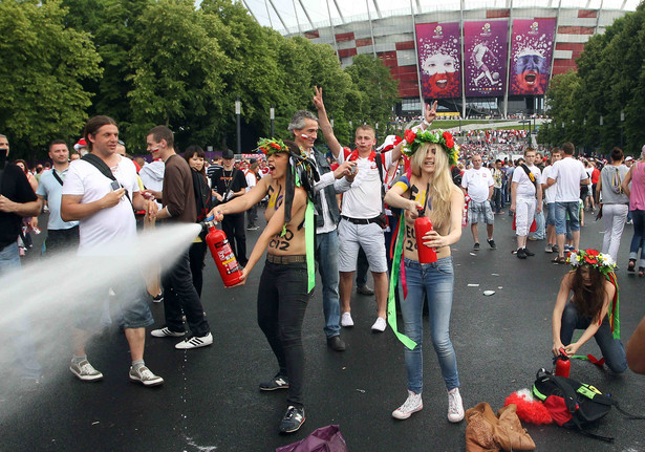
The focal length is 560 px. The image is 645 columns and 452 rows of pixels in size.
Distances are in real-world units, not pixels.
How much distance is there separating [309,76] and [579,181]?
47.5 meters

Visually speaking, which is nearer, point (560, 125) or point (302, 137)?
point (302, 137)

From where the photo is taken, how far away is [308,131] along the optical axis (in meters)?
5.28

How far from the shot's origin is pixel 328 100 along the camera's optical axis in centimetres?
5919

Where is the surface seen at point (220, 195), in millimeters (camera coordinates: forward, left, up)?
(10625, 1913, 572)

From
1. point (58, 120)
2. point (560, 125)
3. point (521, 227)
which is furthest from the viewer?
point (560, 125)

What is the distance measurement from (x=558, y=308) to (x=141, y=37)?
109 ft

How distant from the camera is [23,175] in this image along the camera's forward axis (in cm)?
502

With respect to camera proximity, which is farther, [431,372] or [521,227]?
[521,227]

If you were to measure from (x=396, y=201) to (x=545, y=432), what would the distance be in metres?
1.89

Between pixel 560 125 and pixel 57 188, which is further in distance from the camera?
pixel 560 125

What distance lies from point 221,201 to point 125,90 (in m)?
28.4

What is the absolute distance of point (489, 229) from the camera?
12000 millimetres

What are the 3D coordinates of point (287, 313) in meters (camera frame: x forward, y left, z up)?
(4.08, 0.25, -0.63)

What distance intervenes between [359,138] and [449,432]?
3219 mm

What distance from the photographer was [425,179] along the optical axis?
4.18m

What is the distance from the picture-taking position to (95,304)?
15.8 ft

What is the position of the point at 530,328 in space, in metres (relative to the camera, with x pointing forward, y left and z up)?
(6.17, -2.27, -1.12)

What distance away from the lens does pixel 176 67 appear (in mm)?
33781

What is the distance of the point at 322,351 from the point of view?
5520 mm

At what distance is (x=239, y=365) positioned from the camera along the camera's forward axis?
519 centimetres

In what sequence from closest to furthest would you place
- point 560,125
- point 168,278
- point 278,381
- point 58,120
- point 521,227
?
1. point 278,381
2. point 168,278
3. point 521,227
4. point 58,120
5. point 560,125

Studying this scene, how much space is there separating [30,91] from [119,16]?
9567 mm
